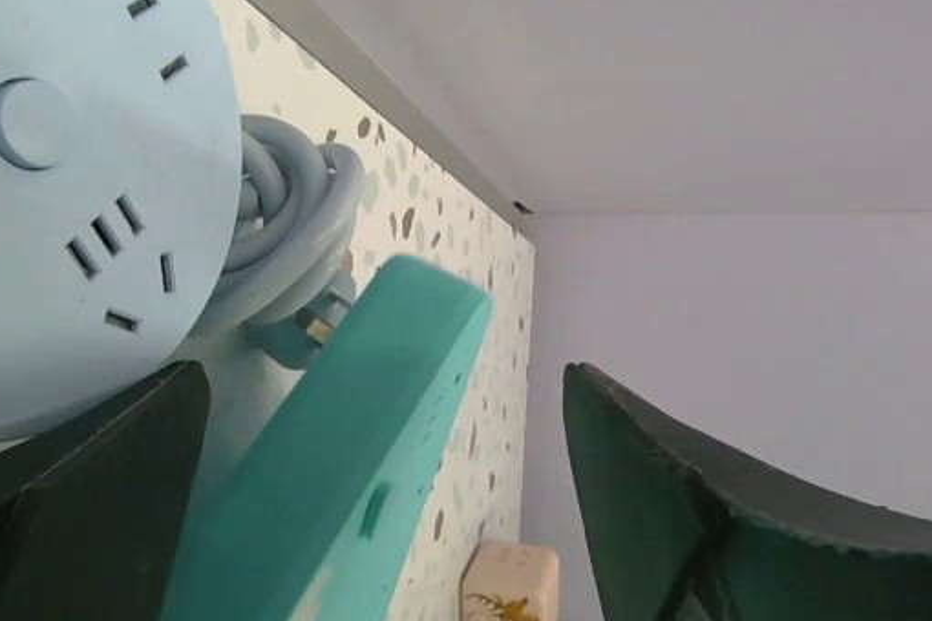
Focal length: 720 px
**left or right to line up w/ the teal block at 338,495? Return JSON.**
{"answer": "left"}

